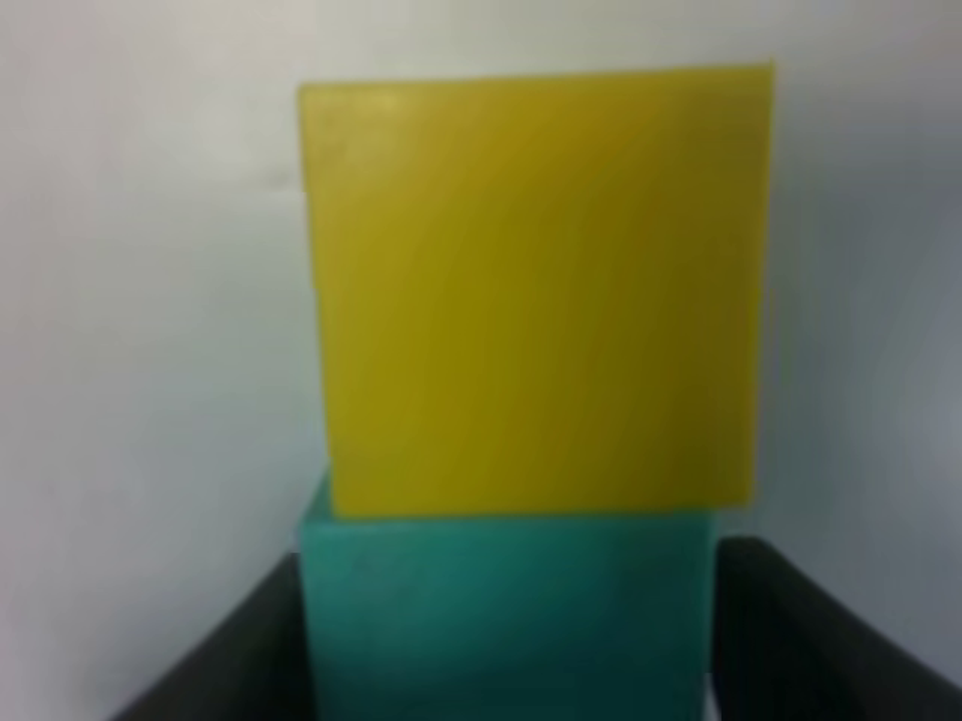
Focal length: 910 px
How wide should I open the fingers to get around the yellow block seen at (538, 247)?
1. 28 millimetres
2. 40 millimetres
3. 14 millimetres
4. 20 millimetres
2. 40 millimetres
